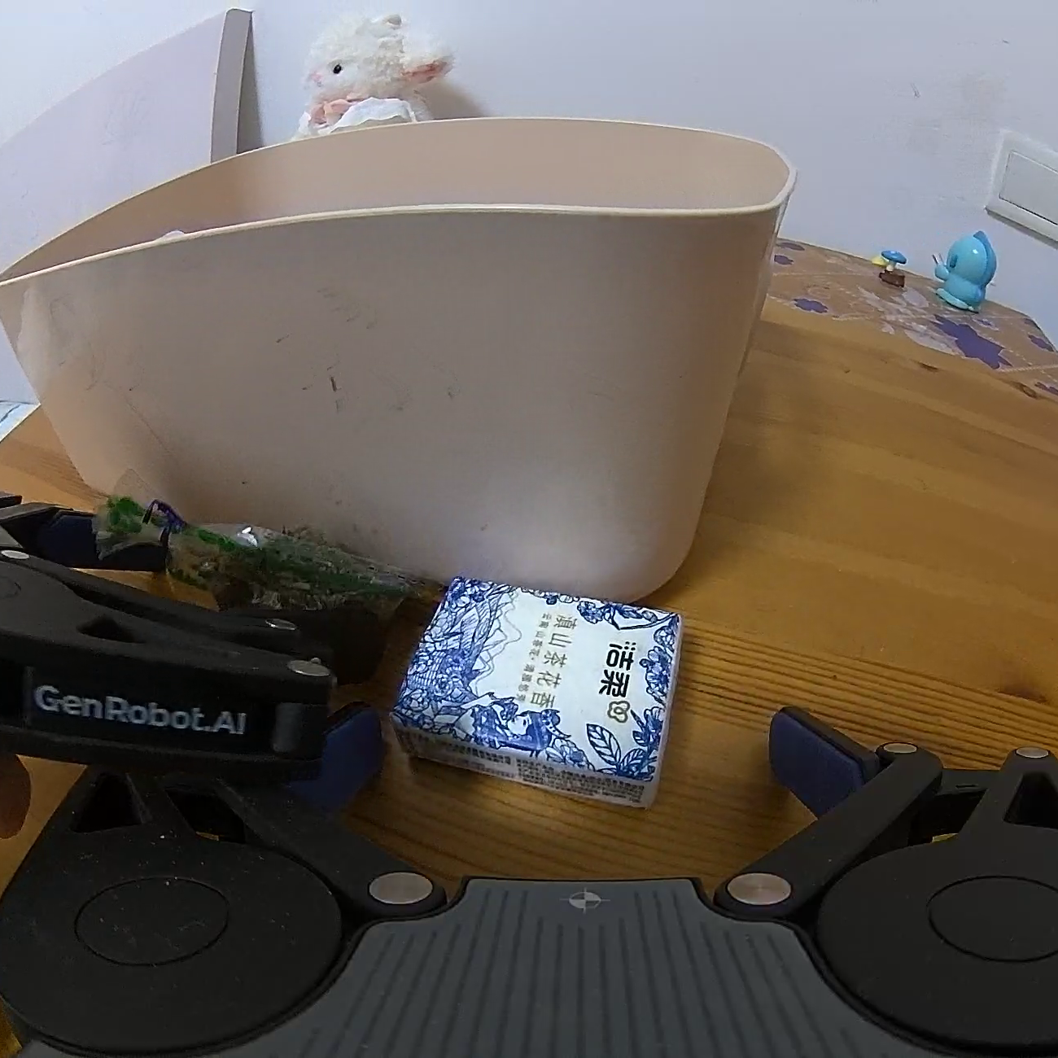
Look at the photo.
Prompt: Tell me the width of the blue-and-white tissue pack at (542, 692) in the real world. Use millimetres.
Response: It measures about 60 millimetres.

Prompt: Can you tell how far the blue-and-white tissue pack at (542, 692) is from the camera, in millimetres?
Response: Depth: 130 millimetres.

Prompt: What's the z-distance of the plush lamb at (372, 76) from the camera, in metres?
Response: The camera is 0.353 metres from the plush lamb at (372, 76).

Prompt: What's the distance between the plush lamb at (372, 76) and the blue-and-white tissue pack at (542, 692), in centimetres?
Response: Estimated: 51.4 centimetres.

